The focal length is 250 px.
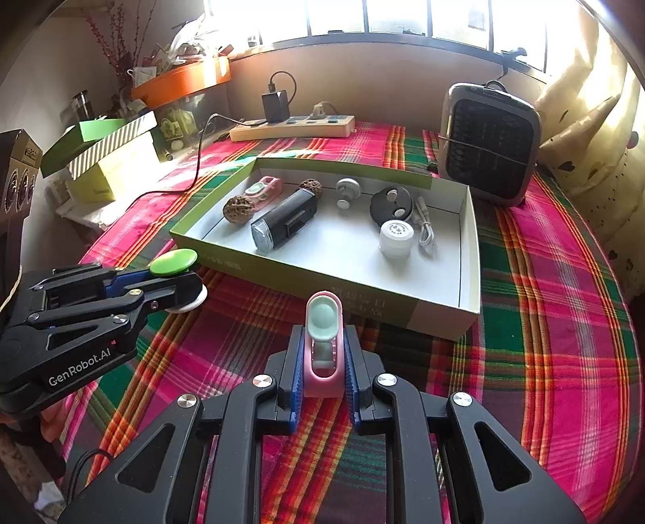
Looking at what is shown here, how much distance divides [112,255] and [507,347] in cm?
42.7

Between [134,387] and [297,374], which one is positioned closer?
[297,374]

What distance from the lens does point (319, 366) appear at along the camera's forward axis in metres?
0.10

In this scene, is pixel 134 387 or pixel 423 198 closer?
pixel 134 387

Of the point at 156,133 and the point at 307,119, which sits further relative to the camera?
the point at 156,133

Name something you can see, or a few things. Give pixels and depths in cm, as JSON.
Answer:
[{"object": "green knob", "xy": [174, 262], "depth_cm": 13.3}]

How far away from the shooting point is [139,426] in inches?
4.42

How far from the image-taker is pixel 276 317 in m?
0.17

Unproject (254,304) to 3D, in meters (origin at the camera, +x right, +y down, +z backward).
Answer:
(-0.049, 0.025, -0.177)

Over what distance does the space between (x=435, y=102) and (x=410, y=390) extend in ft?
1.87

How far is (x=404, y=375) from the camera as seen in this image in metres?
0.13

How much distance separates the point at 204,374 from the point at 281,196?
0.20 metres

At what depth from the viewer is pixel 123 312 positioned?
0.290 feet

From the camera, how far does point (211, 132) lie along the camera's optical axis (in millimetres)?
543

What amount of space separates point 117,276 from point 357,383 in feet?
0.48

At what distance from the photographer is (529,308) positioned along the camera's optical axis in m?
0.15

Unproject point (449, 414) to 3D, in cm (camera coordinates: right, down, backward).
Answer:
(4.1, 4.5, -6.1)

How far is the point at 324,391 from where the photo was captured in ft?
0.32
